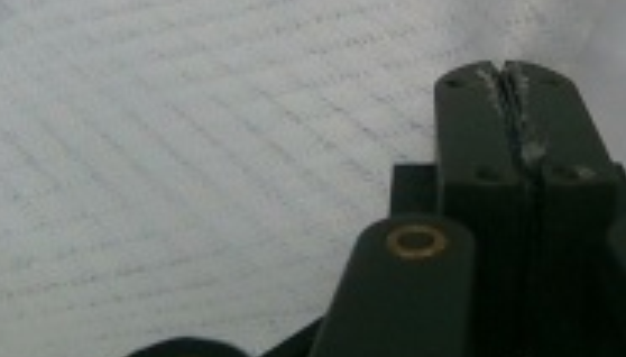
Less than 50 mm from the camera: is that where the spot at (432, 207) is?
Nope
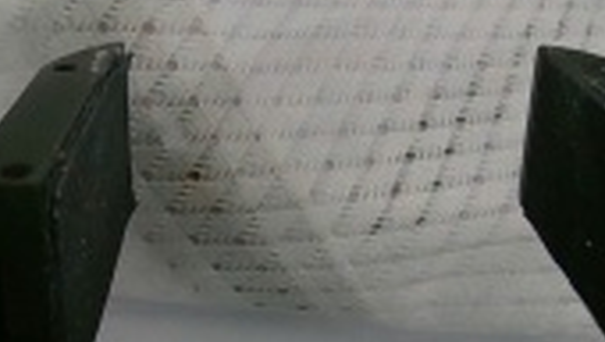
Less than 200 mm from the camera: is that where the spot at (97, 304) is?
Yep
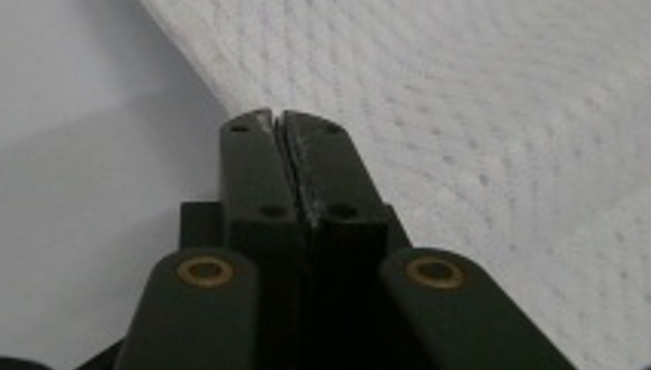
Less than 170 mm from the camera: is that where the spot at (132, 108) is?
Yep
